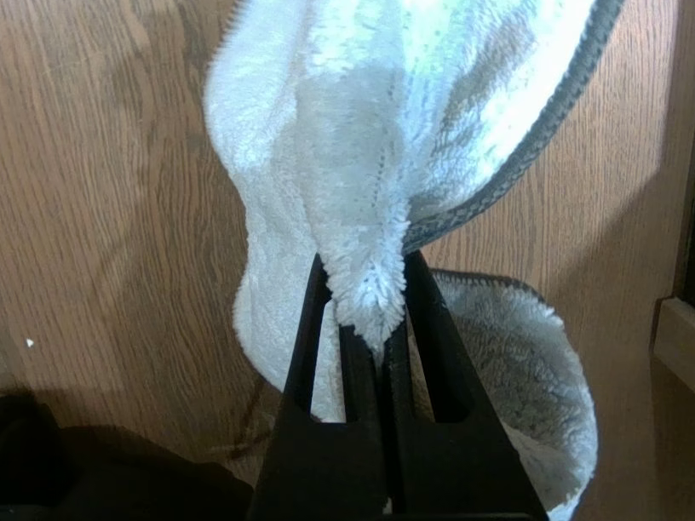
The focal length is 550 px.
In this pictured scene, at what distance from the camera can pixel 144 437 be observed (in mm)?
548

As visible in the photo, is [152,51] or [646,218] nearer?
[152,51]

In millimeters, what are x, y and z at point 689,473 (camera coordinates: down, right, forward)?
(236, 377, 612)

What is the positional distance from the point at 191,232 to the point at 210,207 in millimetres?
29

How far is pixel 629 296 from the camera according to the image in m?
0.532

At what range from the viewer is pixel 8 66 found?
406 mm

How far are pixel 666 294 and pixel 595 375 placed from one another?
0.102m

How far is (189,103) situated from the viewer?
16.76 inches

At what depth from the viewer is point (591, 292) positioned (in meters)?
0.529

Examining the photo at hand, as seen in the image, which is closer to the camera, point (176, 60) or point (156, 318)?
point (176, 60)

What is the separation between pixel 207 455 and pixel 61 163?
32.2 cm

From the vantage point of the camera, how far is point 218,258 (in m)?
0.479

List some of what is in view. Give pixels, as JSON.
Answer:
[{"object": "pale blue-green cloth", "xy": [389, 108]}]

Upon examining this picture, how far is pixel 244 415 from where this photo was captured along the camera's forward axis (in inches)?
21.47

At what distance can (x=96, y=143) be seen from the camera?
17.05 inches

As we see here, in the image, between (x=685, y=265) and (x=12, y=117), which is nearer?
(x=12, y=117)

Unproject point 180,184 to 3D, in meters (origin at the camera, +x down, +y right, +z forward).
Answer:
(-0.063, -0.139, 0.451)

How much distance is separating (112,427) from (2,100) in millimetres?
323
